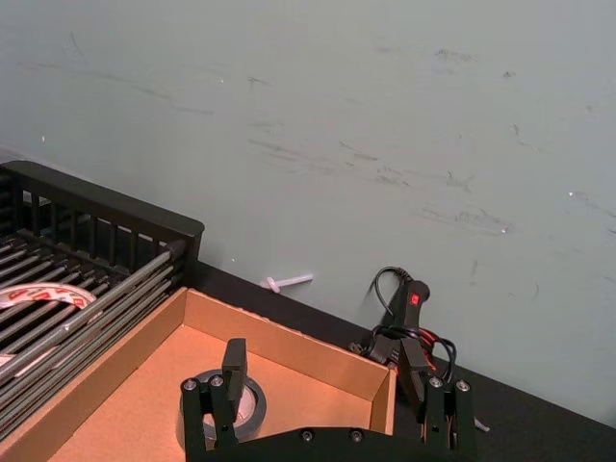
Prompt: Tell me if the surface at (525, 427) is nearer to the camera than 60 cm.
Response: yes

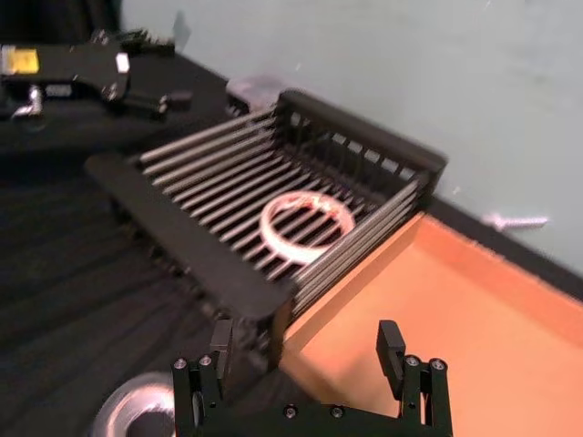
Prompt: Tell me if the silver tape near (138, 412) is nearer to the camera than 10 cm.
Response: no

